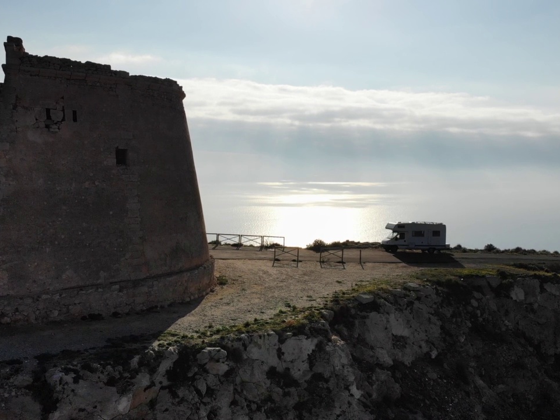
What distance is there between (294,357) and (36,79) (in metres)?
12.0

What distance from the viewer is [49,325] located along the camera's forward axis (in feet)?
52.0

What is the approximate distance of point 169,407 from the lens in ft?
43.8

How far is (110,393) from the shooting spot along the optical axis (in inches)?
501

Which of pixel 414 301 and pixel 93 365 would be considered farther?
pixel 414 301

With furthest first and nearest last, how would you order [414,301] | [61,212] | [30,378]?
[414,301] → [61,212] → [30,378]

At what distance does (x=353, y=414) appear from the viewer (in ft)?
50.3

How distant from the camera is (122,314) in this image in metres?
17.3

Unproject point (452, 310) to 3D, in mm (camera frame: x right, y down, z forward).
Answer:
(7262, 4226, 21409)

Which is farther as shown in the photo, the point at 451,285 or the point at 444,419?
the point at 451,285

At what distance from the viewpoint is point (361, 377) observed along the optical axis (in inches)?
650

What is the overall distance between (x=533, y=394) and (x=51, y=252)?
18.6m

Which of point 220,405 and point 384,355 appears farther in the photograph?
point 384,355

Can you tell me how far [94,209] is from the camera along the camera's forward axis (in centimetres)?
1714

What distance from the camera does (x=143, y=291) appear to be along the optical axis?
1782 cm

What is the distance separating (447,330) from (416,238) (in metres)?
11.6

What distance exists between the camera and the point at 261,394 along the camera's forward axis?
583 inches

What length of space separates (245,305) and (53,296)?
650 cm

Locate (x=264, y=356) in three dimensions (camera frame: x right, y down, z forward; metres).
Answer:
(-0.46, 4.42, 15.43)

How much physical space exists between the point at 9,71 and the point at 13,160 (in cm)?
279

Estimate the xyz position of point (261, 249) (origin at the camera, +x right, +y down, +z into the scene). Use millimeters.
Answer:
(-1191, 2523, 32334)

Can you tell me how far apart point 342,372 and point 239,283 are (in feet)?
25.4

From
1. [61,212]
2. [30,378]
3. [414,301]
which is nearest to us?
[30,378]
